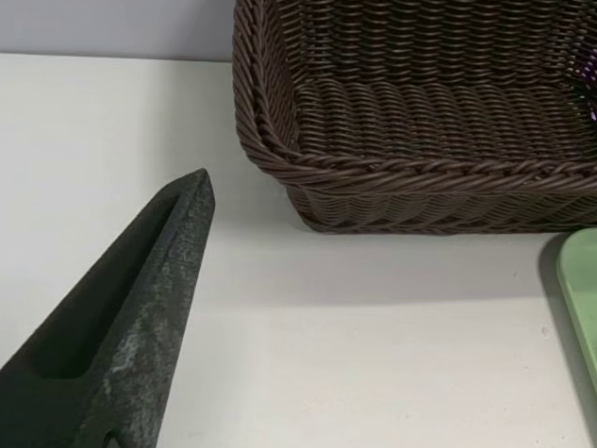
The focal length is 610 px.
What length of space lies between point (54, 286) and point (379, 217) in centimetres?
18.4

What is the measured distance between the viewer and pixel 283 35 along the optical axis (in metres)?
0.41

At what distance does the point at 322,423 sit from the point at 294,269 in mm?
93

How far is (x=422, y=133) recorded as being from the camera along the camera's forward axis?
1.376 ft

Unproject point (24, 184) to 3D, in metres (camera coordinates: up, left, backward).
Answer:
(0.024, 0.163, -0.396)

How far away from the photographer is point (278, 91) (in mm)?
381

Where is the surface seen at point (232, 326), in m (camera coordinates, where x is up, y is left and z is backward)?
(-0.056, 0.035, -0.344)

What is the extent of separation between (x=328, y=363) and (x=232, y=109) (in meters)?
0.20

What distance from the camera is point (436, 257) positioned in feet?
1.23

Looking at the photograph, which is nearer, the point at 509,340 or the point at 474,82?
the point at 509,340

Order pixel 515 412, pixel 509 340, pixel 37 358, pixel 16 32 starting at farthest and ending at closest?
1. pixel 16 32
2. pixel 509 340
3. pixel 515 412
4. pixel 37 358

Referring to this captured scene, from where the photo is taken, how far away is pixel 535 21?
421mm

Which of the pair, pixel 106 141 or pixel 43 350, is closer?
pixel 43 350

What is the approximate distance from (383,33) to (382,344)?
223mm

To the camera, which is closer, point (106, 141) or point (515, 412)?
point (515, 412)

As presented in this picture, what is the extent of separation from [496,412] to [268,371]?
0.407ft

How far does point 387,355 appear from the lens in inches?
13.20

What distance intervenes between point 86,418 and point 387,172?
0.23m

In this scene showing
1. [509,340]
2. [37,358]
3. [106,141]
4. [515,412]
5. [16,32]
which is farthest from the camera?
[16,32]

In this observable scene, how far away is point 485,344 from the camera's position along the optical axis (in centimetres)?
34.0

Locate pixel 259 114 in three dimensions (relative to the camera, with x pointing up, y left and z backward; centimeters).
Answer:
(5.3, 1.8, -30.1)

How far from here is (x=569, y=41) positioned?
0.43 m

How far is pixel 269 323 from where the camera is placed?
1.131 feet
